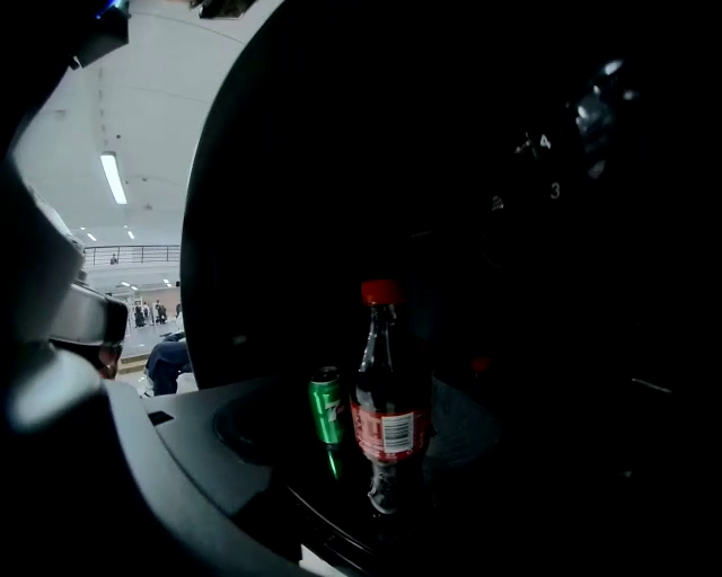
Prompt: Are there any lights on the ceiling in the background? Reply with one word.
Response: Yes

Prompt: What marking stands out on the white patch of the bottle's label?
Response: A barcode of dark vertical lines

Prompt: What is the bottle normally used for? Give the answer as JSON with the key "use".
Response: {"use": "holding a drink"}

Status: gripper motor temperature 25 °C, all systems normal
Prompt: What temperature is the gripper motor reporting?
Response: 25 °C

Prompt: Find the depth of the green can at pixel column 327, row 409. Answer in cm.
Response: ~20.8 centimeters

